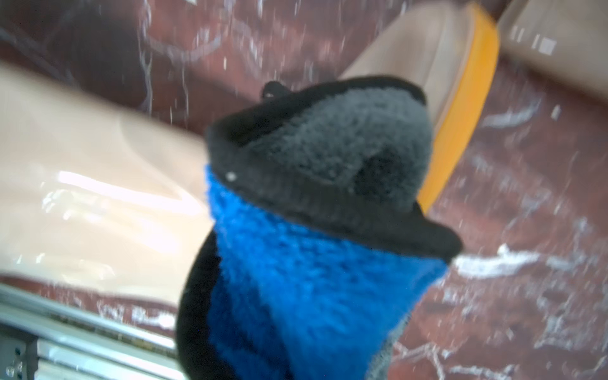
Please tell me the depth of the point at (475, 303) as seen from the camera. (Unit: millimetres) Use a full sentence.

From the lens, the point at (475, 303) is about 188 millimetres away.

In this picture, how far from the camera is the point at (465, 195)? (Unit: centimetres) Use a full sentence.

The point at (465, 195) has a depth from the camera of 16.6 centimetres.

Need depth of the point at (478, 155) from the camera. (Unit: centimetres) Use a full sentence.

Measured from the camera, the point at (478, 155) is 15.8 centimetres away.

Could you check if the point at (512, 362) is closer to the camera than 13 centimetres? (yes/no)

No.

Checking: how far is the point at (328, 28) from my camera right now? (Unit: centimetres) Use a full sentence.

The distance from the camera to the point at (328, 28) is 14.7 centimetres.

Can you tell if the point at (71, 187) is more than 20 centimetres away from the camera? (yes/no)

No.

